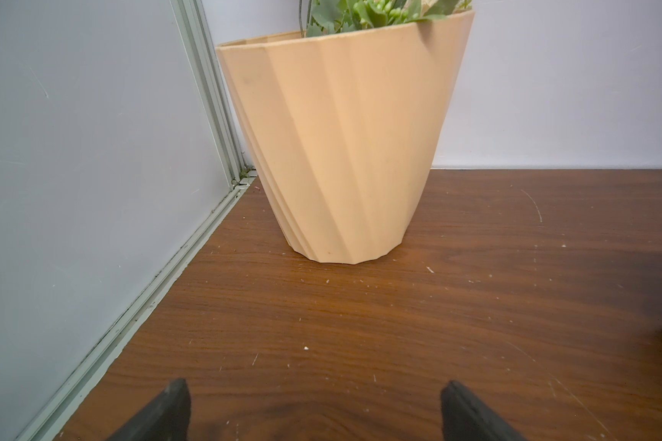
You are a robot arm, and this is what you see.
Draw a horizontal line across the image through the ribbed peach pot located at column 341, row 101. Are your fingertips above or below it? Below
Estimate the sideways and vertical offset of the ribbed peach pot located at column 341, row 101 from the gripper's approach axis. Right: 1.7 centimetres, up: 8.8 centimetres
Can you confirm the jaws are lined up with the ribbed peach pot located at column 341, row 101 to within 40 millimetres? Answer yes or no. No
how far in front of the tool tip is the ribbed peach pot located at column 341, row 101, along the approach ~11.1 centimetres
